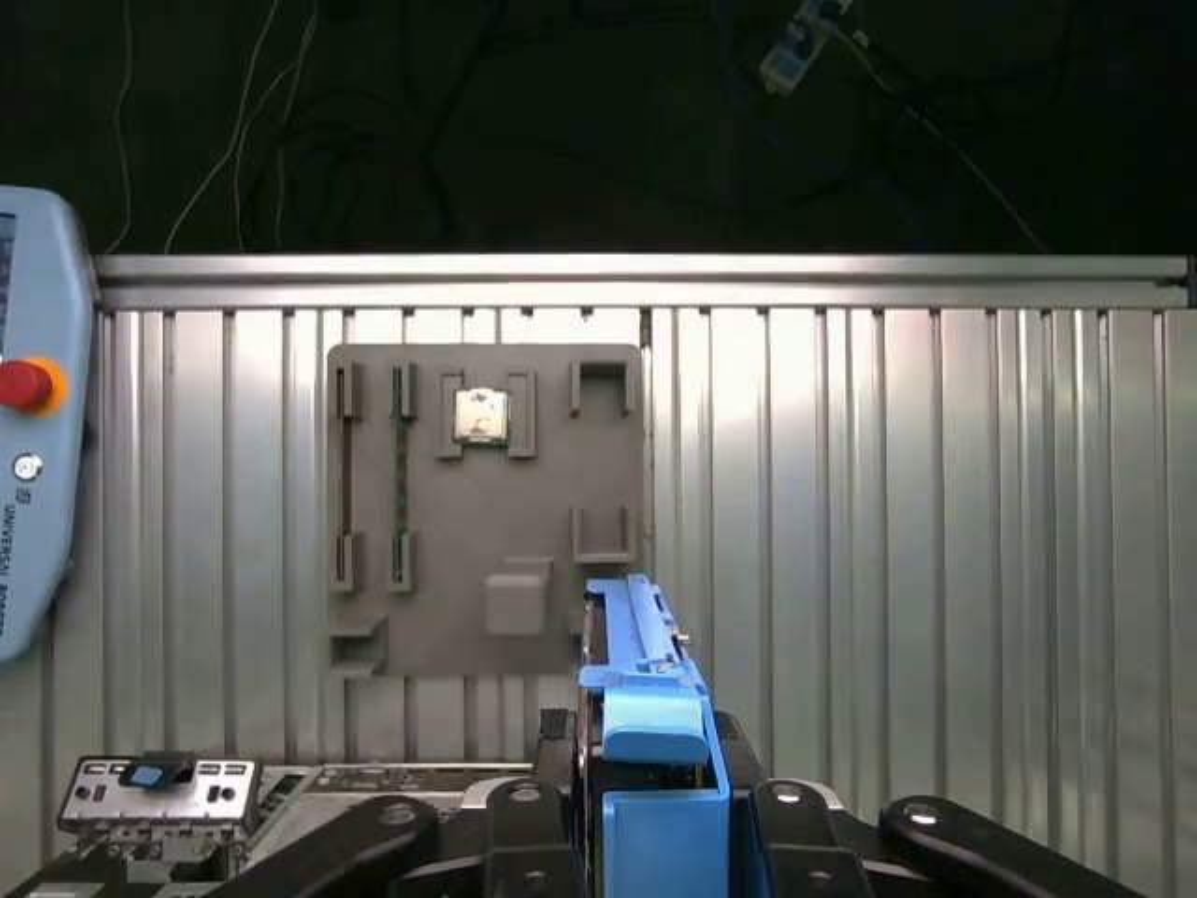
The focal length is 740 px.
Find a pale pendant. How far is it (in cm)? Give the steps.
Position in the image: (28, 489)
Opposite edges: (47, 193), (47, 608)
Size in the image = 608 - 193 = 415 px
True size ~ 25.6 cm
Depth = focal length * true size / size in the image = 740 * 25.6 / 415 = 45.6 cm
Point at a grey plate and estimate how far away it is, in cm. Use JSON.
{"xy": [489, 504], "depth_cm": 48.0}
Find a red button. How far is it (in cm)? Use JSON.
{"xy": [25, 386], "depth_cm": 42.8}
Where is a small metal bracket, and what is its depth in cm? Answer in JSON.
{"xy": [161, 790], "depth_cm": 35.3}
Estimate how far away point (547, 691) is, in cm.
48.8
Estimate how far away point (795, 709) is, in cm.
49.3
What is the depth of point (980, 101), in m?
1.33
